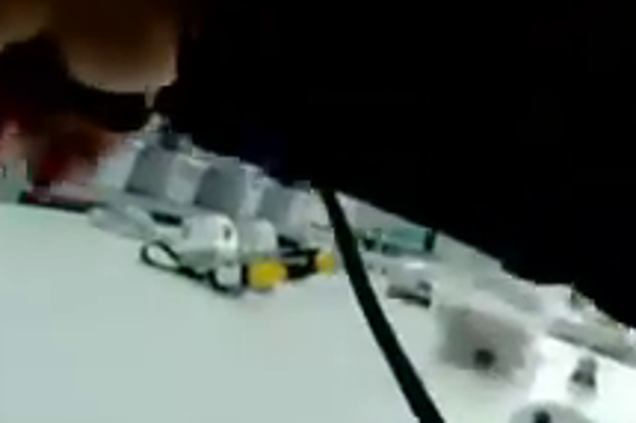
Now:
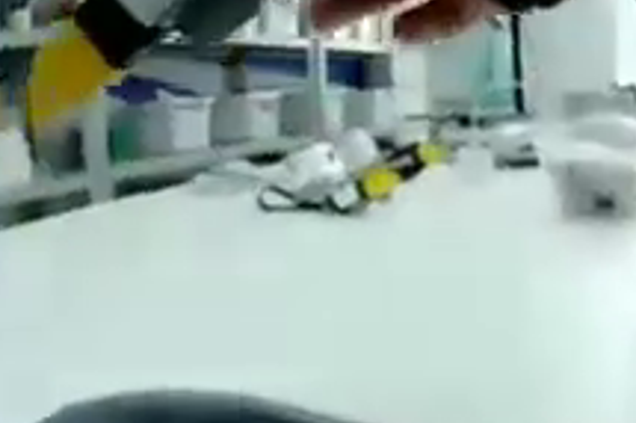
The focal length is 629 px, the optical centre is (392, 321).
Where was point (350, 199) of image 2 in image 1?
[232, 279]
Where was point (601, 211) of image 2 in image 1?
[480, 363]
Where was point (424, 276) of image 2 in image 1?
[273, 372]
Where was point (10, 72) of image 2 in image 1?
out of view
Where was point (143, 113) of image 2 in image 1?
hidden
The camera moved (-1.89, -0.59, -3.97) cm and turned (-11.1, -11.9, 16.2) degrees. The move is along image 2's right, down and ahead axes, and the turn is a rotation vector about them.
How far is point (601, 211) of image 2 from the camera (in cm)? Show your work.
Match in image 1: (480, 363)
Lens distortion: too large to triangulate
Depth by eye ≈ 82.3 cm
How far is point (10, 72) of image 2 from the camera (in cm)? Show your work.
Match in image 1: out of view, so can't triangulate
Depth by eye ≈ 228.3 cm
